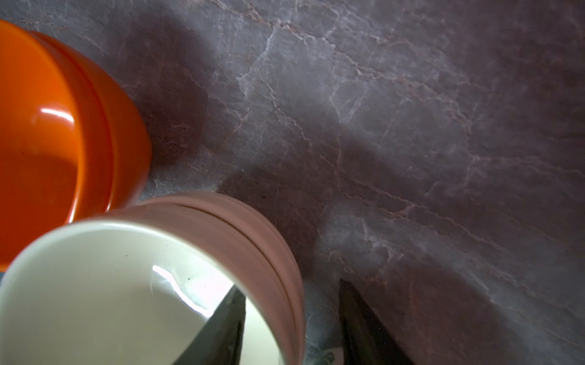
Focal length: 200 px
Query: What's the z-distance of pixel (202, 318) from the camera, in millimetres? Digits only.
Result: 123
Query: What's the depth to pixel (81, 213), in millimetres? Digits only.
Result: 92
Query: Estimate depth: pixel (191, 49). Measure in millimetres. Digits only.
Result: 146
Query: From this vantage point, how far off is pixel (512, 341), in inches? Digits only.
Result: 5.2
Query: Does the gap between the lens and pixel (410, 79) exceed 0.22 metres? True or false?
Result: False.
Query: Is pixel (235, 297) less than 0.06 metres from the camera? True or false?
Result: False.
